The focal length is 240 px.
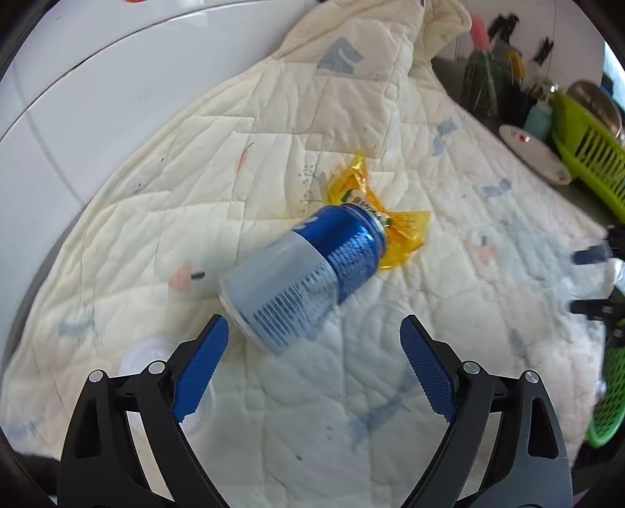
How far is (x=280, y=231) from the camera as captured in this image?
215 mm

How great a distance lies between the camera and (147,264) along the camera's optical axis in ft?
0.541

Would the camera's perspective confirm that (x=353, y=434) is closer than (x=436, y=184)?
Yes

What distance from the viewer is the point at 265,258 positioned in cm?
14.1

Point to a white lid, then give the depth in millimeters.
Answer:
(145, 356), 154 millimeters

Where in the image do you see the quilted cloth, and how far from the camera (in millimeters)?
(274, 156), 208 millimeters

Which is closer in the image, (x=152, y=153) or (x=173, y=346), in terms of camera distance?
(x=152, y=153)

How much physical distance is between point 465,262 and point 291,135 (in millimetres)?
207

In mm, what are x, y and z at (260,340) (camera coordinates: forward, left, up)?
(126, 30, -49)

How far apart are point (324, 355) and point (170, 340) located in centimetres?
12.9

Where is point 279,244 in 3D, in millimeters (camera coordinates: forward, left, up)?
(148, 22, 5)

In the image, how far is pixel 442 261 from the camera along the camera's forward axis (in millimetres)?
202

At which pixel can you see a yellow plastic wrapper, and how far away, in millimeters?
(395, 235), 192 millimeters

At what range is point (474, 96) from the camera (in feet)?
1.356

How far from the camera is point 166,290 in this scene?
17.6cm

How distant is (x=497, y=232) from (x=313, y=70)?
0.859 ft

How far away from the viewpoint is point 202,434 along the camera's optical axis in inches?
5.16

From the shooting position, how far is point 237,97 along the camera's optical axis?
177 mm

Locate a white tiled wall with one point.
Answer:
(78,98)

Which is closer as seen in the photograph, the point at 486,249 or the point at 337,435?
the point at 337,435

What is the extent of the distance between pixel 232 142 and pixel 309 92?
89 mm
